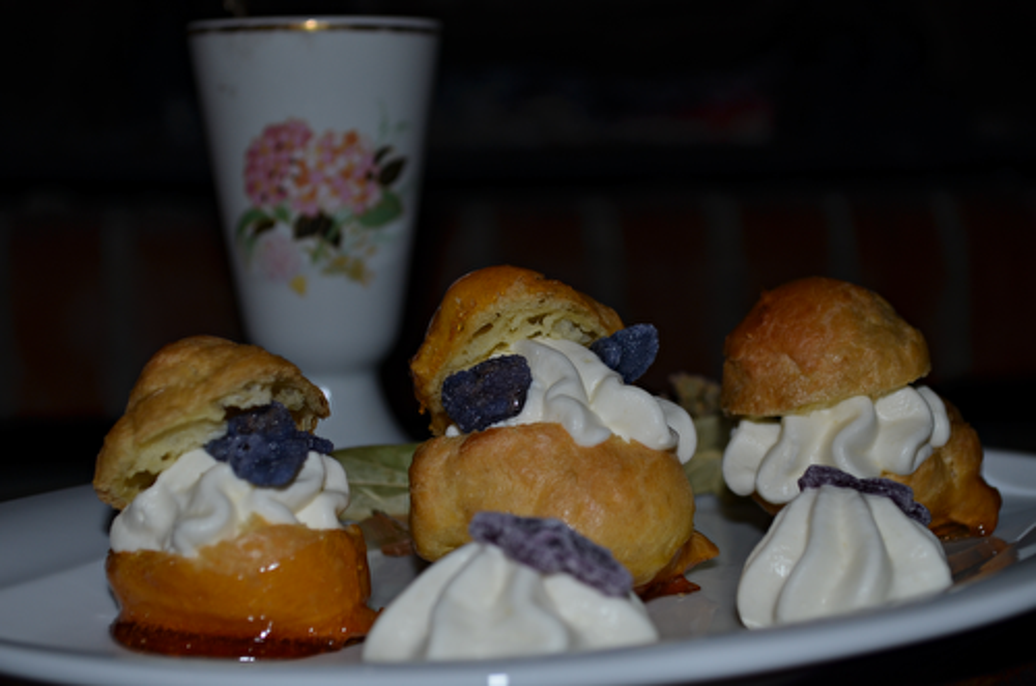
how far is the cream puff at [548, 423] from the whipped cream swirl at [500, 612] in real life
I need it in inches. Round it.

Around 2 in, point to point.

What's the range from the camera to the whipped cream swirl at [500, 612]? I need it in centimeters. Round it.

Roughly 28 cm.

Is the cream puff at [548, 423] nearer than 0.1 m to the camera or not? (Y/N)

N.

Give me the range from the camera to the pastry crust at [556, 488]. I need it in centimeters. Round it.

That's 31 cm.

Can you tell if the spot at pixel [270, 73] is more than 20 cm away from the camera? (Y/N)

Y.

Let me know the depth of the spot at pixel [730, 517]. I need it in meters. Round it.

It's about 0.37 m away.

